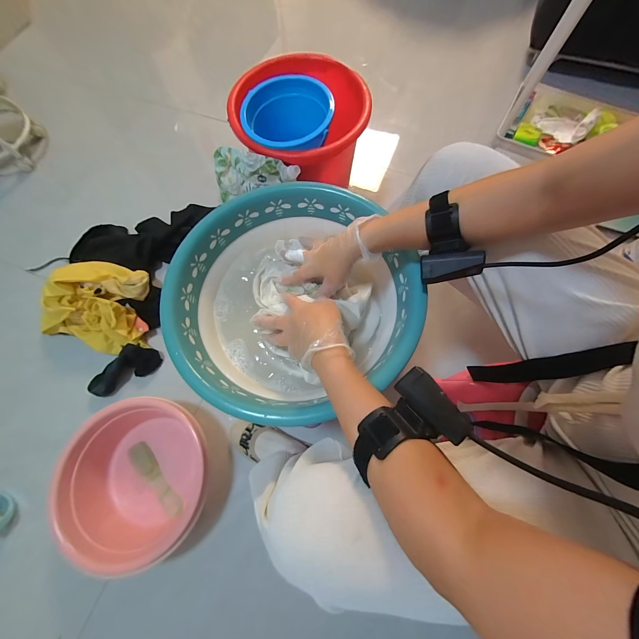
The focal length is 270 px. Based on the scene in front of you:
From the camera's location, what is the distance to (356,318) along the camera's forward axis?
0.411 m

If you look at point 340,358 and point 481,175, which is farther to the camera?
point 481,175

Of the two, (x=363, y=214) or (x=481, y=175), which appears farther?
(x=363, y=214)

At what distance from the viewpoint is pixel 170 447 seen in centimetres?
65.3

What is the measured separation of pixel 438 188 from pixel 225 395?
39.6cm

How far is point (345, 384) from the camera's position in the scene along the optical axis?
26.8 centimetres

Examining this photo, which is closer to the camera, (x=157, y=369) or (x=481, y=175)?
(x=481, y=175)

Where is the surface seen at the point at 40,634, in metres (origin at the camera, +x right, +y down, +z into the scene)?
(-0.671, 0.758, 0.653)

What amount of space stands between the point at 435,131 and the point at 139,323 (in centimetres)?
131.2

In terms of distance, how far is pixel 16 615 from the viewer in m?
0.662

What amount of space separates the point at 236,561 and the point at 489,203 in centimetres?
120.5

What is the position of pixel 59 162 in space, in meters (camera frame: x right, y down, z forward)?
(-1.066, -0.643, 1.112)

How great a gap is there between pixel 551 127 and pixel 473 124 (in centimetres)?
68.0

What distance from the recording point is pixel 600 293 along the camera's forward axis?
32.6 cm

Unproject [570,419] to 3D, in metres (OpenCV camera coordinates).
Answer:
(0.306, 0.122, 0.330)

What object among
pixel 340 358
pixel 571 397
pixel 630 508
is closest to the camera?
pixel 630 508

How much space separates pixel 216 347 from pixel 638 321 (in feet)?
1.842

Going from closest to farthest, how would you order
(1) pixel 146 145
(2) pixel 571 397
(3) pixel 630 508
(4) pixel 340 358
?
(3) pixel 630 508 < (4) pixel 340 358 < (2) pixel 571 397 < (1) pixel 146 145

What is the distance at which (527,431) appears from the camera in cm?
37.6

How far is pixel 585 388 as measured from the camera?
0.329 m

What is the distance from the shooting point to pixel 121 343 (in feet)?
2.351

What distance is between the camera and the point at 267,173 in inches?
24.34

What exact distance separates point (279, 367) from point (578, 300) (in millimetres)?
416
